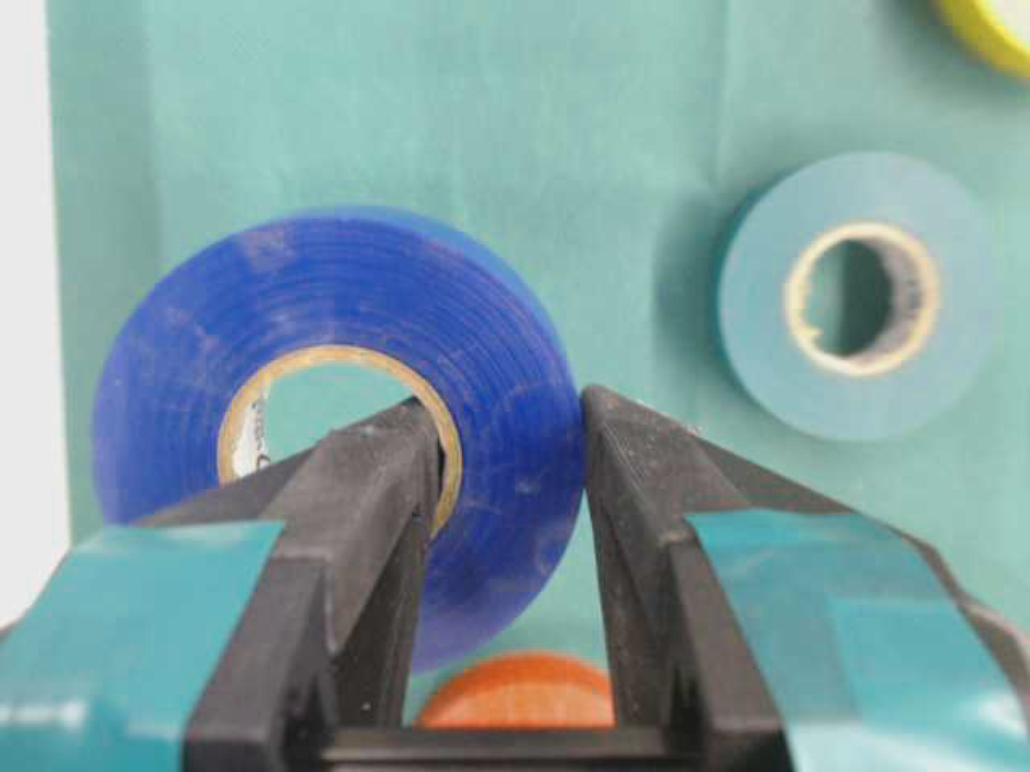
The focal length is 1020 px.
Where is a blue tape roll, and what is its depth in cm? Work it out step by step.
Position in the image: (892, 201)
Edge pixels: (858, 153), (858, 439)
Size in pixels = 439 − 153 = 286 px
Real size ≈ 7.1 cm
Distance = focal length × real size / size in pixels = 1020 × 7.1 / 286 = 25.3 cm
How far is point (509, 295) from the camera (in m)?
0.133
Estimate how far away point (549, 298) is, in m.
0.266
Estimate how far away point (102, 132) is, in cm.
25.5
